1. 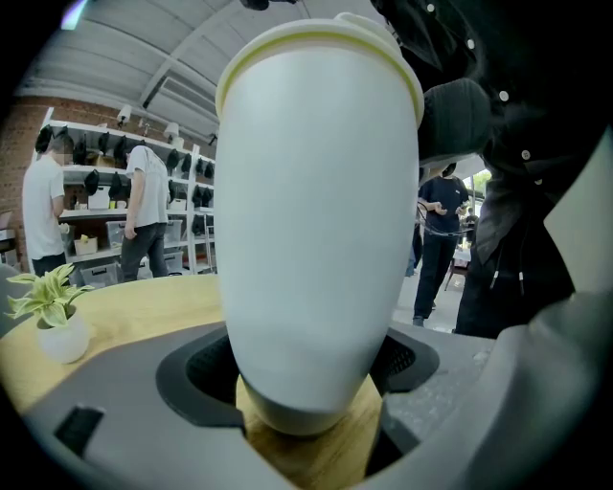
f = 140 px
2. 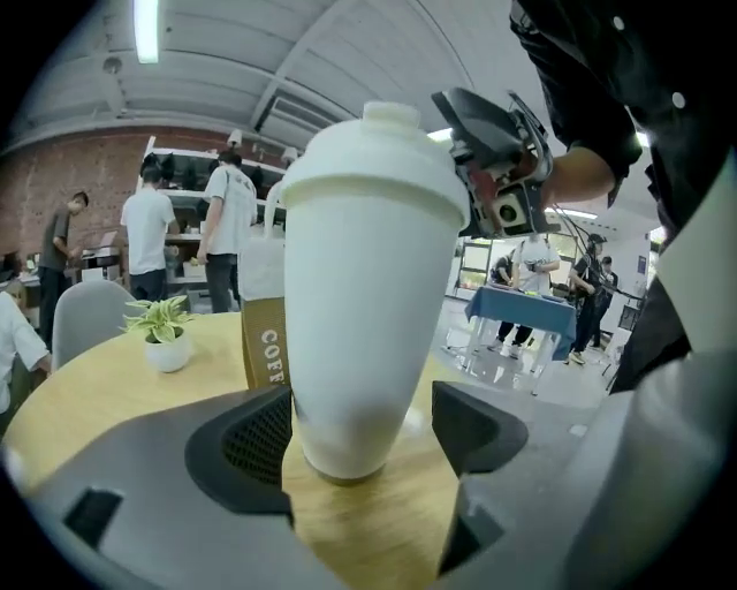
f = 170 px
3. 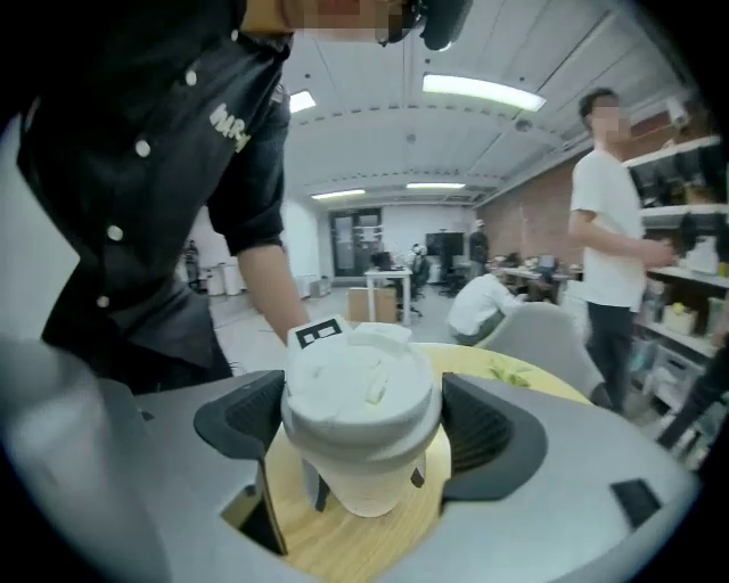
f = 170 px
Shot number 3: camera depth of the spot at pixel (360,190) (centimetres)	372
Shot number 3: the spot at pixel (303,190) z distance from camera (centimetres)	377
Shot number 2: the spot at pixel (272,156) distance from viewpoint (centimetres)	194
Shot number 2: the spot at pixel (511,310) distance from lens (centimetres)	124
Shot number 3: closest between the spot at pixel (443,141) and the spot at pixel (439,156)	spot at pixel (443,141)
